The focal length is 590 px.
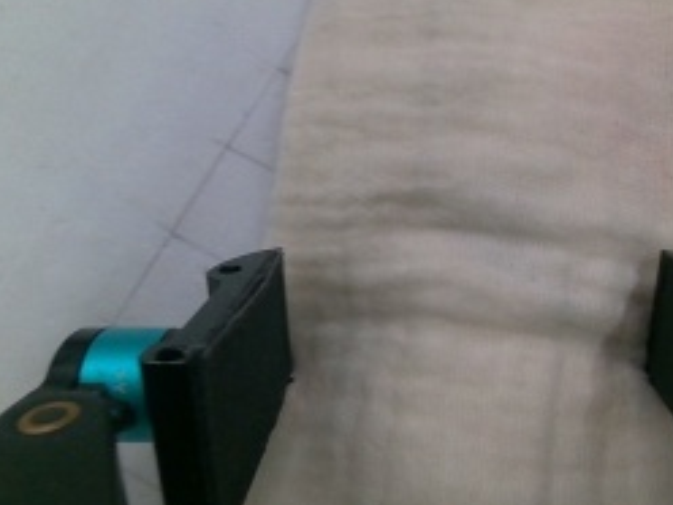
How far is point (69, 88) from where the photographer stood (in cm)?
12.5

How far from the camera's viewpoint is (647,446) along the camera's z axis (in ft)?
0.270

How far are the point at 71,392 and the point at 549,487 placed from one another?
6.3 centimetres

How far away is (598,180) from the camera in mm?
89

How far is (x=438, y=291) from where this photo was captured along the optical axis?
3.45 inches

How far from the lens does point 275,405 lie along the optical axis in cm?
8.3

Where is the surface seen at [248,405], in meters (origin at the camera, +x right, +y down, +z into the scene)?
(-0.011, 0.019, 0.075)

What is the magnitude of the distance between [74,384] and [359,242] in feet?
0.141

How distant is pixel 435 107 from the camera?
0.305 ft

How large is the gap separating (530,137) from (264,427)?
59 millimetres

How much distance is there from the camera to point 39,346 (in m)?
0.112

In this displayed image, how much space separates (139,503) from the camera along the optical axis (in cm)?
9.6

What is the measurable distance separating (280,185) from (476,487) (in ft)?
0.199

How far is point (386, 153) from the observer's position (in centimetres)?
9.3

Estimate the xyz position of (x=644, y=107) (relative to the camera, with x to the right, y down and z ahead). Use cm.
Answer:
(5.2, -2.5, 9.4)

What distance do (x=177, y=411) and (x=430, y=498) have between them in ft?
0.126

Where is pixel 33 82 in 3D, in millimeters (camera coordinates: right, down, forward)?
(-59, -34, 126)

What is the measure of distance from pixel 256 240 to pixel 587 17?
0.233 ft

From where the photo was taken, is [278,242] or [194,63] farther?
[194,63]

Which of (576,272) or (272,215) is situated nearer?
(576,272)

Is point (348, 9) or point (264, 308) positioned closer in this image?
point (264, 308)
